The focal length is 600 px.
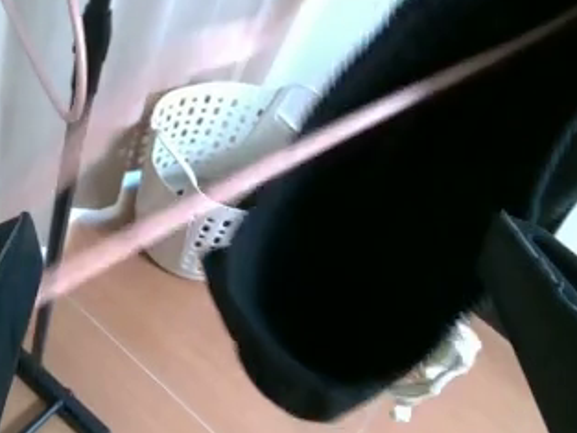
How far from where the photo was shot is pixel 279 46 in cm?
163.1

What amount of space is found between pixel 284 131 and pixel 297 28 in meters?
0.31

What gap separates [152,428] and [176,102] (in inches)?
28.37

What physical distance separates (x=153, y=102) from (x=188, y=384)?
2.017 feet

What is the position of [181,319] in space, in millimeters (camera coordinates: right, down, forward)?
(-246, 235, 1340)

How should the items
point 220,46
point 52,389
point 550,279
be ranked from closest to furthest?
point 550,279 < point 52,389 < point 220,46

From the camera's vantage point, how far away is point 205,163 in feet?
5.06

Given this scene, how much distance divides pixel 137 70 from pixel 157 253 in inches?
17.76

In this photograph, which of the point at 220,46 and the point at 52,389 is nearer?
the point at 52,389

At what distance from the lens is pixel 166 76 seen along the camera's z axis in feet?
4.34

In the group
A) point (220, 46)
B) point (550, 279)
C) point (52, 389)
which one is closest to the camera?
point (550, 279)

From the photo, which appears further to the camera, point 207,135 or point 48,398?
point 207,135

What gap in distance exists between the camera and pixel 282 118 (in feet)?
4.85

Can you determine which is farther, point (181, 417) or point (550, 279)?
point (181, 417)

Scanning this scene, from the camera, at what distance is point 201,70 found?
1.43 m

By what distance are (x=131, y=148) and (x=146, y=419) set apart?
0.58 meters

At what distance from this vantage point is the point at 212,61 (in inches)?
56.96

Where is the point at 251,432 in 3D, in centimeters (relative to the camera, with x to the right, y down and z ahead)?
(-7.9, 45.4, 123.3)

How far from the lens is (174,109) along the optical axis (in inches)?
54.35

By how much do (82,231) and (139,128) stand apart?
0.30m

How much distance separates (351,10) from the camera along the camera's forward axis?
1.53 metres

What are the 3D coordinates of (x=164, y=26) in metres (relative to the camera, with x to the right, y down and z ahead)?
(-0.231, -0.350, 1.115)

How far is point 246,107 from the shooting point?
4.877ft
